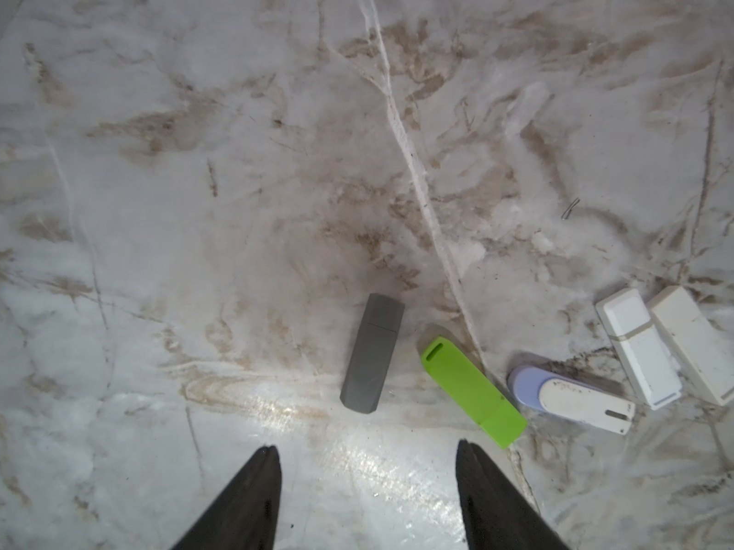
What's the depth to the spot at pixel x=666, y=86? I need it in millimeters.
Roughly 151 millimeters
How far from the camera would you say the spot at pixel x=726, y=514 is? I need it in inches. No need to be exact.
Roughly 6 inches
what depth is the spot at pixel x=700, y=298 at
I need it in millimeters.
Roughly 150 millimeters
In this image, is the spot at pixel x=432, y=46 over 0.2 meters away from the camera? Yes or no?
No
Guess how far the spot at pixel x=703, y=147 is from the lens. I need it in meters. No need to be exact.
Roughly 0.15 meters
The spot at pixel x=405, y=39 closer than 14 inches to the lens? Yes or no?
Yes
